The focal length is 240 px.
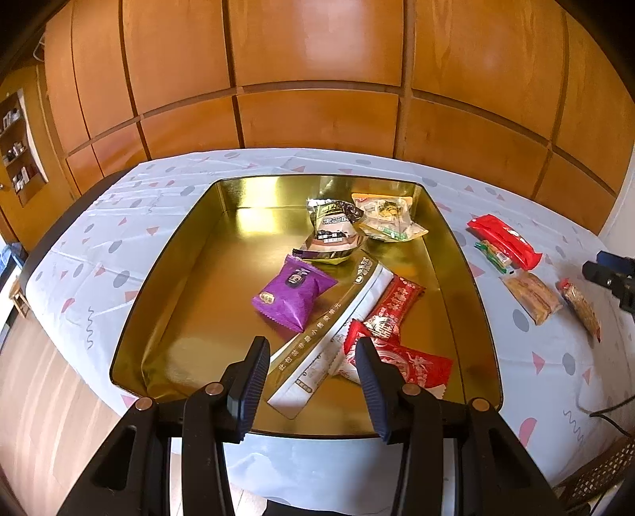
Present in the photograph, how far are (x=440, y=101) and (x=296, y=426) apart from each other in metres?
0.59

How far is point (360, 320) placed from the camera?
19.9cm

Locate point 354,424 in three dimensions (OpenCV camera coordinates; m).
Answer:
(0.031, 0.109, 0.156)

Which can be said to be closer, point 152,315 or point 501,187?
point 152,315

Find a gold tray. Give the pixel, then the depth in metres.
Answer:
(191, 246), 0.256 metres

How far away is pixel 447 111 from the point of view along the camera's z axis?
14.44 inches

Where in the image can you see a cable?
(617,426)

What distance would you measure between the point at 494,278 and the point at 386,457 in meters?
0.25

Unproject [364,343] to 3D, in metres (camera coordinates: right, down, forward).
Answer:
(0.024, 0.031, 0.109)

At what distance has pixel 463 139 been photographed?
39.8cm

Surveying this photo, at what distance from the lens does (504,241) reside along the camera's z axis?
0.828ft

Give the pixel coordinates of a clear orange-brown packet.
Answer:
[532, 294]

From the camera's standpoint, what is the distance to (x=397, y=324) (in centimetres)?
19.3

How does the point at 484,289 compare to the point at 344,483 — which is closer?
the point at 344,483

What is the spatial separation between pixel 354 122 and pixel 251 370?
0.53 meters

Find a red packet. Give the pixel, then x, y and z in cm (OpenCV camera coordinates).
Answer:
(504, 240), at (25.8, -4.9, 25.2)

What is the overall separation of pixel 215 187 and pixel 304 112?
316mm

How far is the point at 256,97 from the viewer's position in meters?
0.44

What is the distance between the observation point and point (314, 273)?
0.21 m

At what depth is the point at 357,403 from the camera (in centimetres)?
16.7

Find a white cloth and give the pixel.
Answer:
(99, 246)

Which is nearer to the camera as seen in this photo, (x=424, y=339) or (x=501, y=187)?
(x=424, y=339)
